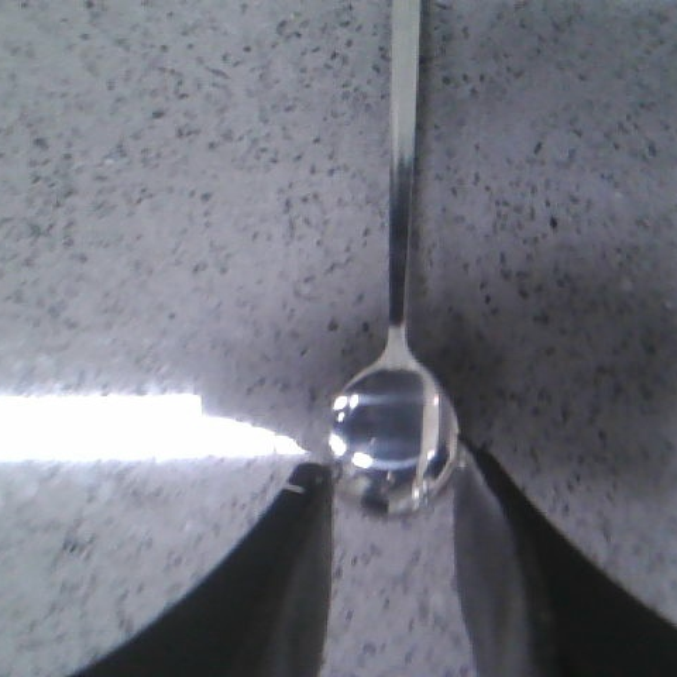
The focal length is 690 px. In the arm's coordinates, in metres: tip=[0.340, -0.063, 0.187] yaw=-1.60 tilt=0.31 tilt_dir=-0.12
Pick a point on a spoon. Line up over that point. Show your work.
Spoon: at (394, 436)
Spot straight below the gripper: (392, 427)
Error right in the picture ≈ 0.001 m
Error up in the picture ≈ -0.002 m
Picture right, in the arm's axes = (cos(yaw), sin(yaw)) = (cos(-1.60), sin(-1.60)) = (-0.029, -1.000)
Picture up, in the arm's axes = (-sin(yaw), cos(yaw)) = (1.000, -0.029)
Move = error right × picture right + error up × picture up = 0.001 × (-0.029, -1.000) + (-0.002) × (1.000, -0.029) = (-0.002, -0.001) m
Goal = tip + move = (0.340, -0.063) + (-0.002, -0.001) = (0.338, -0.064) m
Distance to move = √((-0.002)² + (-0.001)²) = 0.002 m
Already lined up (within 0.02 m)? 0.002 < 0.02, so yes
